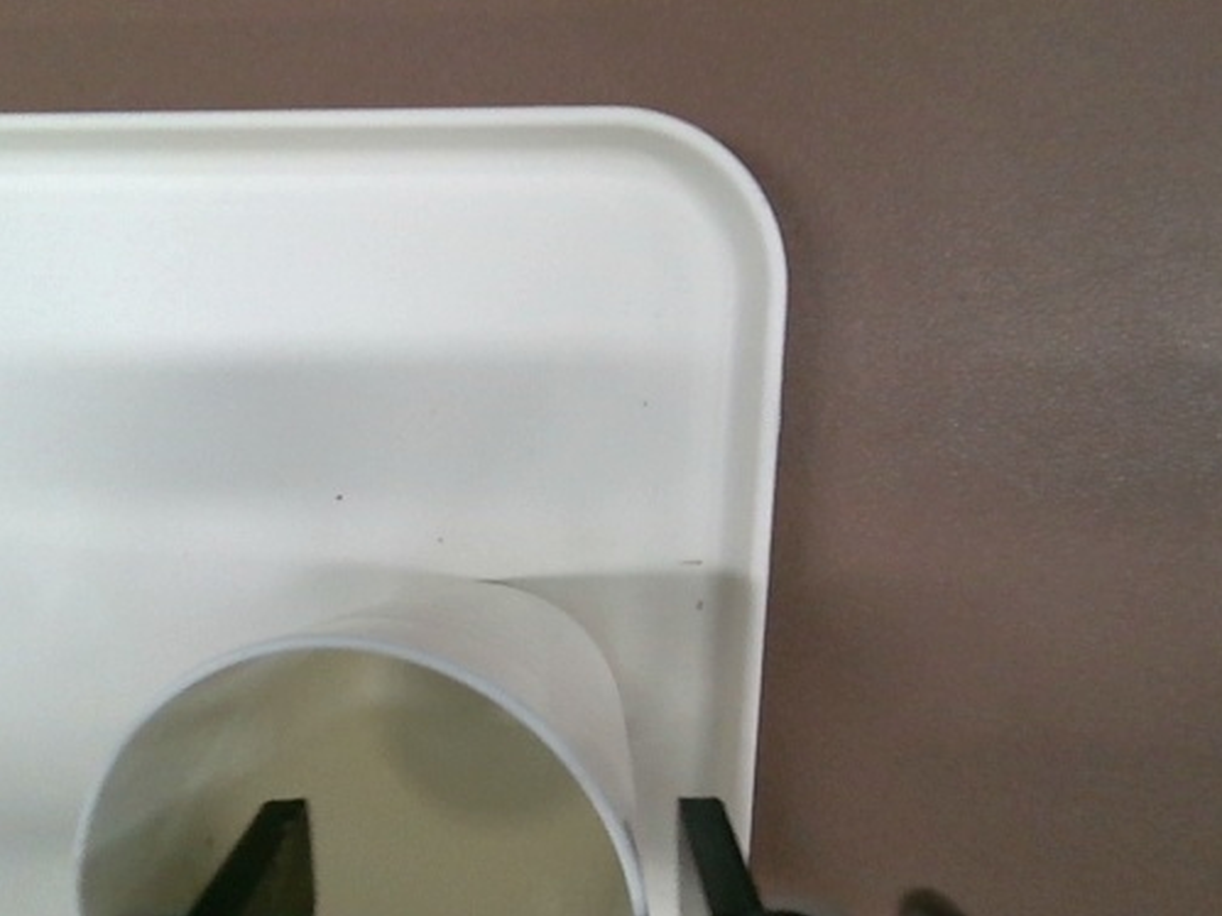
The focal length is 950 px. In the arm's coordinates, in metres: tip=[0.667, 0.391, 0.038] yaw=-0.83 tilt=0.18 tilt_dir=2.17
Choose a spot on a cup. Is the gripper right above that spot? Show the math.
Cup: at (444, 726)
Going straight down, the gripper lands at: (525, 768)
Gap right in the image ≈ -0.017 m
Gap up in the image ≈ 0.008 m
Image right, in the arm's axes = (cos(yaw), sin(yaw)) = (cos(-0.83), sin(-0.83)) = (0.675, -0.738)
Image up, in the arm's axes = (-sin(yaw), cos(yaw)) = (0.738, 0.675)
Move = gap right × image right + gap up × image up = -0.017 × (0.675, -0.738) + 0.008 × (0.738, 0.675) = (-0.006, 0.018) m
New position = tip + move = (0.667, 0.391) + (-0.006, 0.018) = (0.661, 0.409) m
Distance to move = √((-0.006)² + 0.018²) = 0.019 m
Lined up (within 0.02 m)? 0.019 < 0.02, so yes
